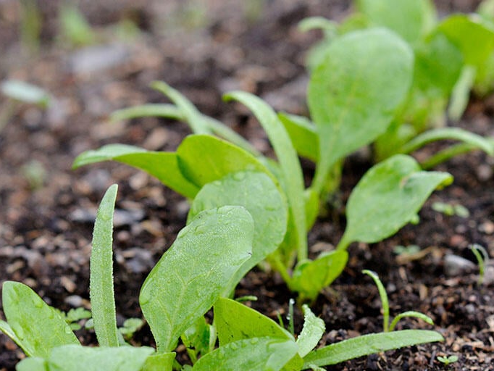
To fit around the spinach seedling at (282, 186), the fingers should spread 8.3 cm.
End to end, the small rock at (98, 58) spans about 2.5 cm.
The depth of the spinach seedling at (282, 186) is 26.4 cm.
